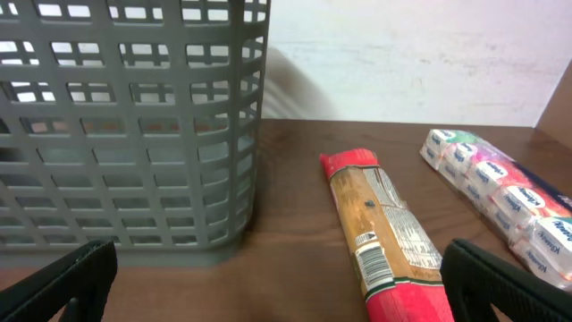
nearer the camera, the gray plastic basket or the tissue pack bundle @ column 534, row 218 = The gray plastic basket
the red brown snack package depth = 26.3 cm
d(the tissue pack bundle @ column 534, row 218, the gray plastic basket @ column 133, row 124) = 37.9 cm
